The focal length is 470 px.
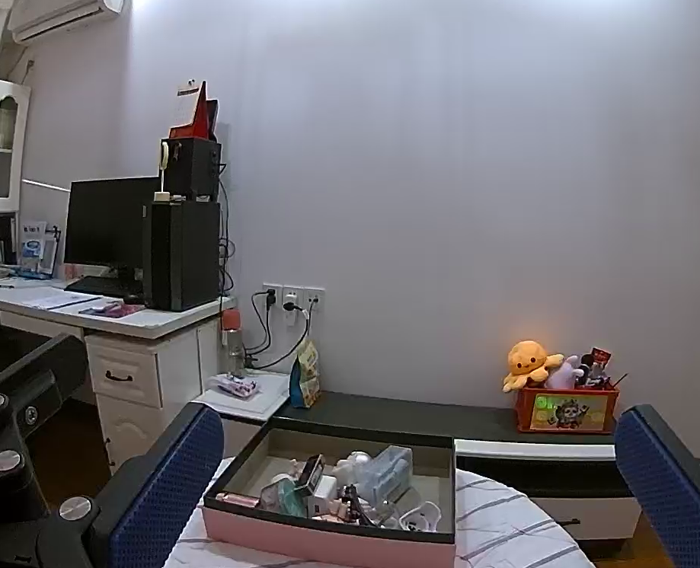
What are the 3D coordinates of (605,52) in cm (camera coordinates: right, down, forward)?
(88.4, -83.4, 133.9)

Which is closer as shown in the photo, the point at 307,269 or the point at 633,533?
the point at 633,533

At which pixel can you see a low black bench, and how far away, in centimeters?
(426, 413), 153.5 centimeters

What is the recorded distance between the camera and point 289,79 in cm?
161.6

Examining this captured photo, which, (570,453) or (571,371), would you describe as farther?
(571,371)

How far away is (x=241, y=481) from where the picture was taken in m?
0.544

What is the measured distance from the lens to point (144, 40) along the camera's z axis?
1757mm

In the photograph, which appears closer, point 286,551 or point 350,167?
point 286,551

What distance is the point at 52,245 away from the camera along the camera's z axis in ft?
6.378

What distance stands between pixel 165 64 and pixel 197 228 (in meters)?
0.816

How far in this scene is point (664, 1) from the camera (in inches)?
49.11

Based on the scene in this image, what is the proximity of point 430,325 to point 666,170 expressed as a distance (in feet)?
3.323

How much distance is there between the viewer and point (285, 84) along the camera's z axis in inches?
63.82

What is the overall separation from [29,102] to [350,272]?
2033 mm

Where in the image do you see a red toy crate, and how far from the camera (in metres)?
(567, 410), 1.319 metres

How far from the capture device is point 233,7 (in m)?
1.643

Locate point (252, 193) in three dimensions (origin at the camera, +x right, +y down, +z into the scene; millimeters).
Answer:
(-364, -328, 1689)

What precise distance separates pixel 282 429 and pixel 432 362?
1.024 meters

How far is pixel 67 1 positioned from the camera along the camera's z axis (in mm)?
1667
